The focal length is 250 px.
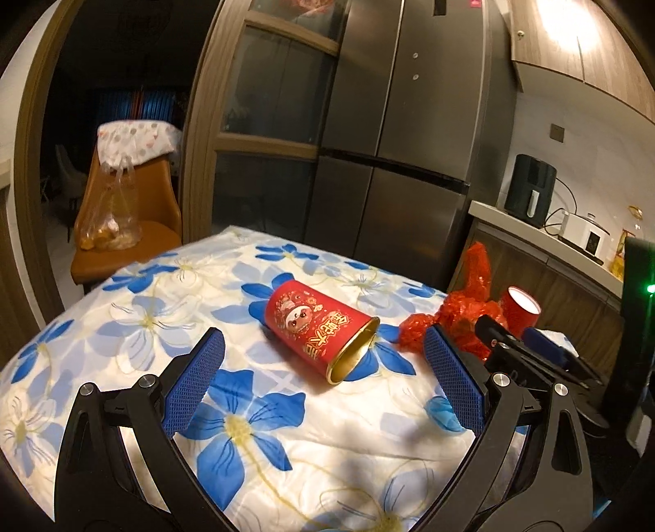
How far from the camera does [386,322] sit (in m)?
0.281

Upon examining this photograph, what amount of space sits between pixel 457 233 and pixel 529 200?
0.450 m

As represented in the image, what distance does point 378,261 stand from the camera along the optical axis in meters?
0.953

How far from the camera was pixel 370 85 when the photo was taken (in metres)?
0.821

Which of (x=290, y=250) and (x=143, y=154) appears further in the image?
(x=143, y=154)

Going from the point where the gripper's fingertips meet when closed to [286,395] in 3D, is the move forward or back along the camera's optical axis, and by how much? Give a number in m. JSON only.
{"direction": "forward", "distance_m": 0.036}

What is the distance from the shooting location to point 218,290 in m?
0.266

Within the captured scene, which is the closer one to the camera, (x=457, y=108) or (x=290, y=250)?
(x=290, y=250)

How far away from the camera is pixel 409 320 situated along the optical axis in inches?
9.11

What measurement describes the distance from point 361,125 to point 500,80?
0.636 metres

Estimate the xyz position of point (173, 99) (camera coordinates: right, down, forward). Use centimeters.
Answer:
(-181.8, -194.2, 211.3)

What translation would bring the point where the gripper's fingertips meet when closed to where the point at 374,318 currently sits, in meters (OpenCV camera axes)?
(0.042, 0.014, 0.074)

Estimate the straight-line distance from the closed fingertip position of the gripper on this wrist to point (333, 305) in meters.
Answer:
0.069

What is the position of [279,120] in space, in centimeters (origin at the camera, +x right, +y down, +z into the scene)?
(-20.7, -64.2, 100.5)

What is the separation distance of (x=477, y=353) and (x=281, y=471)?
17.9cm

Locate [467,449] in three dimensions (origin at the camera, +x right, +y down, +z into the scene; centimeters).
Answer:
(11.4, 15.1, 13.0)

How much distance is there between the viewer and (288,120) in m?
1.034

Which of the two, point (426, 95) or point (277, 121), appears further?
point (277, 121)

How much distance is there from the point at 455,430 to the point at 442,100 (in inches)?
34.16

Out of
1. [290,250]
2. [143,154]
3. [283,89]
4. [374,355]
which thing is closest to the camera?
[374,355]

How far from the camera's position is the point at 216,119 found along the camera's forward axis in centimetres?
79.2

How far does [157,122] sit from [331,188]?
877 millimetres

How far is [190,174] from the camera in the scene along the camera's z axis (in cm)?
83.0

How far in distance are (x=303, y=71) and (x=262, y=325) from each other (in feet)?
3.932

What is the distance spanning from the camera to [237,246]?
39.5 centimetres

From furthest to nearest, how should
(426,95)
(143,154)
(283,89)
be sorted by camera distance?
(283,89) → (143,154) → (426,95)

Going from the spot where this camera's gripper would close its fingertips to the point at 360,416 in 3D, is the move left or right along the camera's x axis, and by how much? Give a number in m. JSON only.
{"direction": "right", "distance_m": 0.027}
